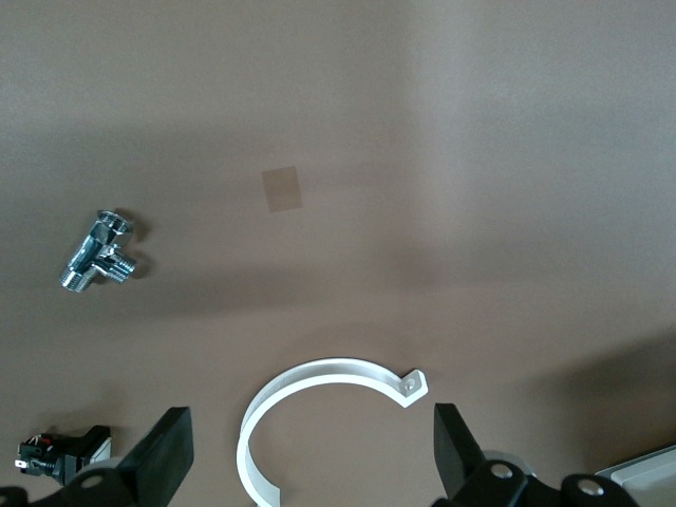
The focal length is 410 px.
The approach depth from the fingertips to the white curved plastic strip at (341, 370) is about 0.160 m.
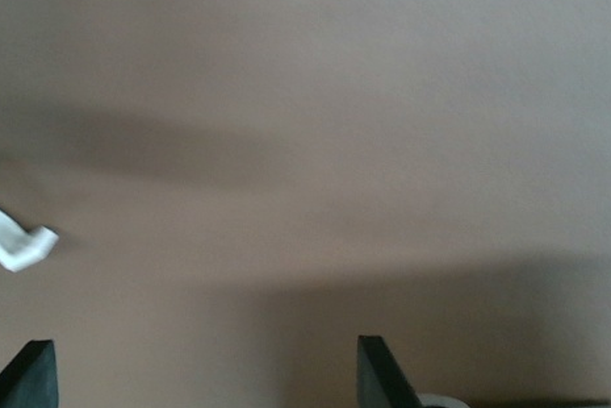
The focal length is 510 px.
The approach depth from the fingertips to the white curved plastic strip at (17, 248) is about 0.150 m.
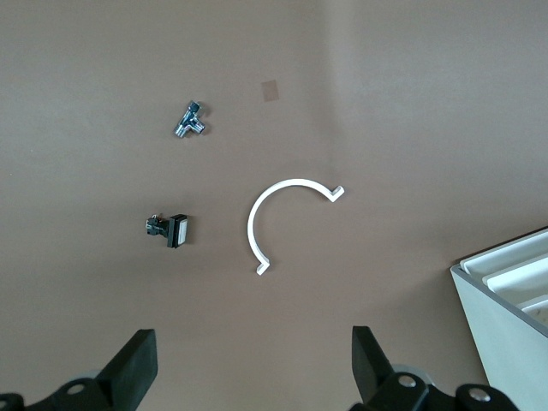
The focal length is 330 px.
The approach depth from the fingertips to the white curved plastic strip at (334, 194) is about 0.378 m.
